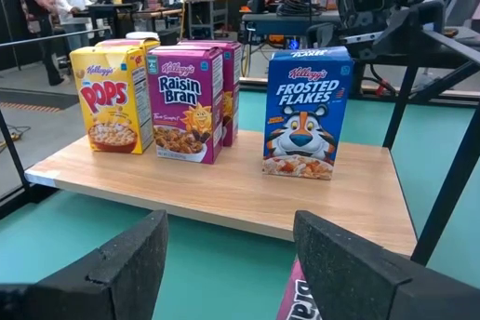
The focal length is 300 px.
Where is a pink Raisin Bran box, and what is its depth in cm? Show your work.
Position in the image: (184, 66)
Edges: (185, 46), (185, 160)
Size in pixels = 160 − 46 = 114 px
Physical size ≈ 12.6 cm
Depth = focal length × physical size ÷ size in pixels = 300 × 12.6 ÷ 114 = 33.2 cm
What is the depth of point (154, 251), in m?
0.087
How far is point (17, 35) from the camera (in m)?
4.074
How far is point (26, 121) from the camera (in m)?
2.815
